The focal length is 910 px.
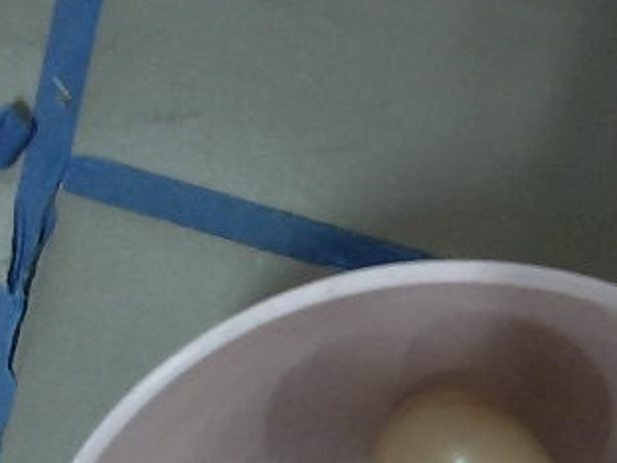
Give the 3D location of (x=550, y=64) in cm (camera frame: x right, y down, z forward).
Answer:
(5.0, -3.5, 19.1)

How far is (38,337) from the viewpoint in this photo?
0.675ft

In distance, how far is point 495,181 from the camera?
0.638ft

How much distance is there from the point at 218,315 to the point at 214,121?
4.2cm

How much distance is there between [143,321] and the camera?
203 mm

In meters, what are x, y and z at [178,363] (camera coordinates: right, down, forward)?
(-0.021, 0.022, 0.150)

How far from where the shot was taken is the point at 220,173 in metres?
0.198

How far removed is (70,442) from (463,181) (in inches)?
4.19

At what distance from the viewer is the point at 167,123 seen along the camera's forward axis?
0.197 m

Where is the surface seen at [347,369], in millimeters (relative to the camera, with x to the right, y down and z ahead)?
(8, 28, 185)

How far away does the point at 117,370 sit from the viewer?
206 millimetres

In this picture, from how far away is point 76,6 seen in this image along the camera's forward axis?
196 millimetres

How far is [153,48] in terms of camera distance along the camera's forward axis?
0.196m

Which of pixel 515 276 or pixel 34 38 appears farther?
pixel 34 38

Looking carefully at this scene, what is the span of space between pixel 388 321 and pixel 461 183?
3.7 centimetres

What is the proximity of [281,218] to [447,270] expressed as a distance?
64 millimetres

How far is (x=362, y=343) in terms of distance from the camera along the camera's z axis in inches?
7.14

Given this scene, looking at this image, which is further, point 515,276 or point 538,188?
point 538,188

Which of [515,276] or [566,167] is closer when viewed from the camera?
[515,276]

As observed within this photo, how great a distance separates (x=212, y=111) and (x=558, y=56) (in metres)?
0.073
